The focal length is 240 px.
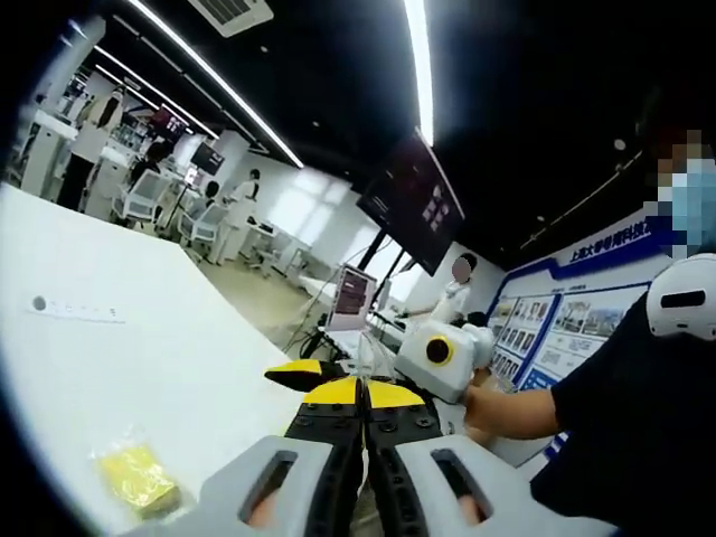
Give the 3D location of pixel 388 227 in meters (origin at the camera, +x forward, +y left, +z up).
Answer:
(0.767, -0.087, 0.135)

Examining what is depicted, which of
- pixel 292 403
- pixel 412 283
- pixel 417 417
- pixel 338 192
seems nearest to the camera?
pixel 417 417

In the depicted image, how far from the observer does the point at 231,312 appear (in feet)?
2.329

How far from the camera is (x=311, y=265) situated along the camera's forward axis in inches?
190.85

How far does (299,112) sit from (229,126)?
336.0 centimetres

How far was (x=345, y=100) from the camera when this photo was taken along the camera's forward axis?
98.39 inches

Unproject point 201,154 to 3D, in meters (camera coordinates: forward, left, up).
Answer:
(2.536, 2.303, 1.632)

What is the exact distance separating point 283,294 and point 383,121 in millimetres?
3182

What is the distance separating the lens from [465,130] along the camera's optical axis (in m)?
1.928

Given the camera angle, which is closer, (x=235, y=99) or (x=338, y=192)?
(x=235, y=99)

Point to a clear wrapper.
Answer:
[138, 479]

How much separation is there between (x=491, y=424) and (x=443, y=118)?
2.505 meters

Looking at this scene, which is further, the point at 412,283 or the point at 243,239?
the point at 412,283

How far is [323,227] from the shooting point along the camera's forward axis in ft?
16.545

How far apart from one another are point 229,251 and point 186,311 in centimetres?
347.2

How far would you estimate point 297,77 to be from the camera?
7.557 feet

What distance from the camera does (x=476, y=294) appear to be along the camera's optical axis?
13.862 feet

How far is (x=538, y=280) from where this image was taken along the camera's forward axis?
97.50 inches
